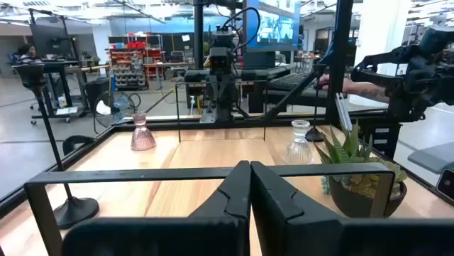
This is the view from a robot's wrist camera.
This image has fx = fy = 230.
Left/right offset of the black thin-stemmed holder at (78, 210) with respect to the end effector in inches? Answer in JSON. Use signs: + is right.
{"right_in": -9.3}
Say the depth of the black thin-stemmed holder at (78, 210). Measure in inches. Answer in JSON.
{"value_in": 13.4}
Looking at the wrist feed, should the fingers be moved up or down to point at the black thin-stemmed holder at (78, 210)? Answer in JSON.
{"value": "down"}
